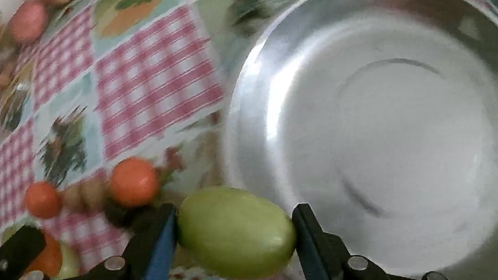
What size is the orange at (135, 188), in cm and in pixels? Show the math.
Real size ≈ 3.5 cm
Opposite edges: (130, 157), (138, 206)
Size in the image = √((138 - 130)² + (206 - 157)²) = 50 px
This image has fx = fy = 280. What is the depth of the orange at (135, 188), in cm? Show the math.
Distance = focal length · real size / size in the image = 280 · 3.5 / 50 = 19.6 cm
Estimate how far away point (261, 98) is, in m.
0.179
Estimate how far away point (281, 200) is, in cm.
16.4
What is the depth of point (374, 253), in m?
0.142
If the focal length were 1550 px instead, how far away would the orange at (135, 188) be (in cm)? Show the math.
Distance = focal length · real size / size in the image = 1550 · 3.5 / 50 = 108.5 cm
